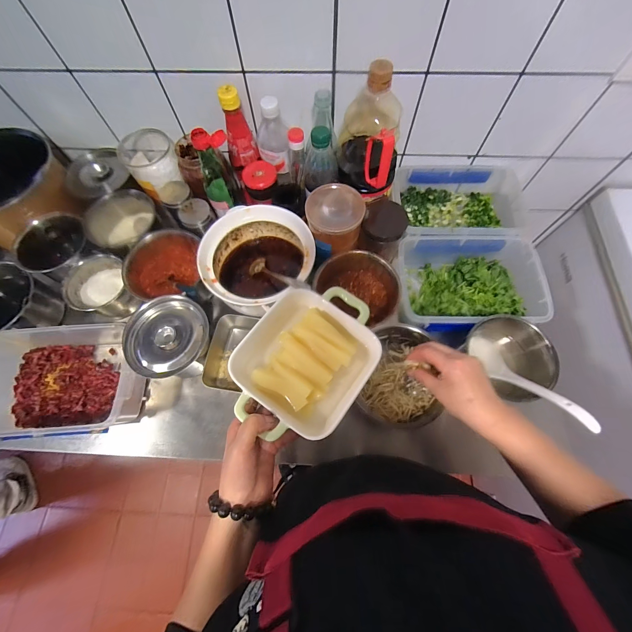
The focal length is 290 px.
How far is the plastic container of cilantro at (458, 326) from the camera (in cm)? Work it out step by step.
Edges: (401, 293), (551, 293)
Physical span parallel to the image plane ≈ 29.4 cm
Span in the image = 551 − 401 = 150 px
Distance from the camera = focal length × physical span / span in the image = 290 × 29.4 / 150 = 56.8 cm
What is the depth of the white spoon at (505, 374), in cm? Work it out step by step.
Edges: (469, 339), (597, 434)
Physical span parallel to the image plane ≈ 25.6 cm
Span in the image = √((597 − 469)² + (434 − 339)²) = 159 px
Distance from the camera = focal length × physical span / span in the image = 290 × 25.6 / 159 = 46.7 cm
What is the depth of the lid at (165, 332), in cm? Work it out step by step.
Edges: (121, 337), (209, 337)
Physical span parallel to the image plane ≈ 14.7 cm
Span in the image = 209 − 121 = 88 px
Distance from the camera = focal length × physical span / span in the image = 290 × 14.7 / 88 = 48.4 cm
